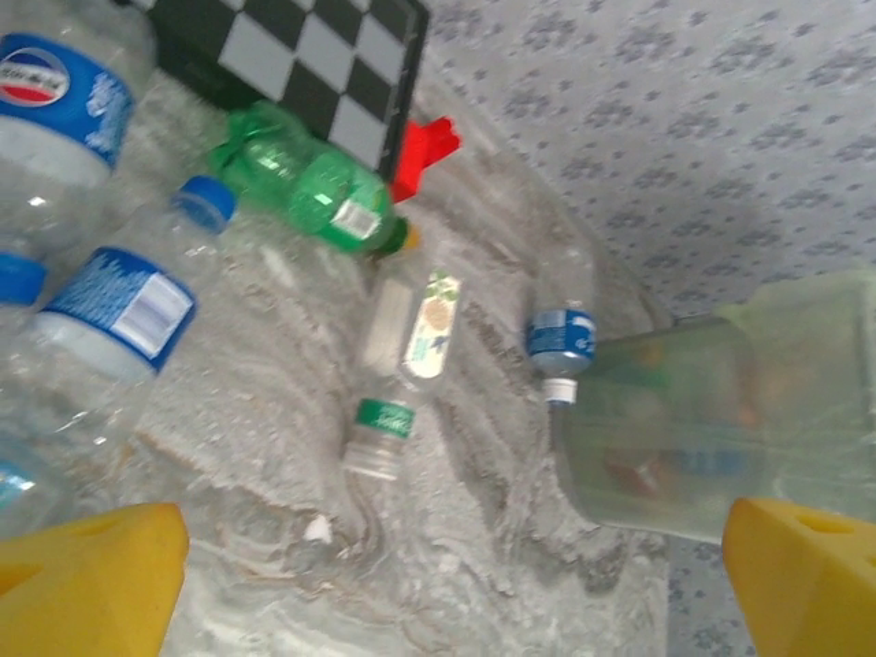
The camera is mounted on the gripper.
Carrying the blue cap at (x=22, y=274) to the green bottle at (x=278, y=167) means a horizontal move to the right in the frame.
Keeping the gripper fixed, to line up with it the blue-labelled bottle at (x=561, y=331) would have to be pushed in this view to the left.
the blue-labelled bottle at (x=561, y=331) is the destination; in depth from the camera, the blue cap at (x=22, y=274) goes farther
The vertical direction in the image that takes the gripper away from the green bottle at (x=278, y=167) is down.
